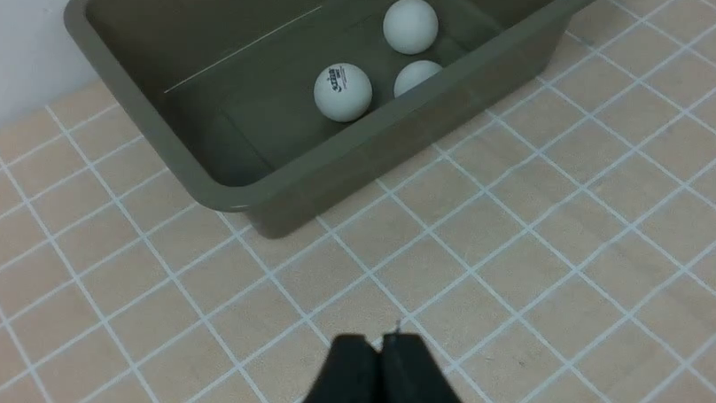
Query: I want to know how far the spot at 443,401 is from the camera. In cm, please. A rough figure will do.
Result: 9 cm
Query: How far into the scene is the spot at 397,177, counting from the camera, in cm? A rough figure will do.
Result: 53 cm
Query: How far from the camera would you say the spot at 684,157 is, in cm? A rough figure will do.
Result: 53 cm
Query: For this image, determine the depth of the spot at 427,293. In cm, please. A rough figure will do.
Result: 48 cm
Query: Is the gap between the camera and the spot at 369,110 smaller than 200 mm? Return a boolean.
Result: False
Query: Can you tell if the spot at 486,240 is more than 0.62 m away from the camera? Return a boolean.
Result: False
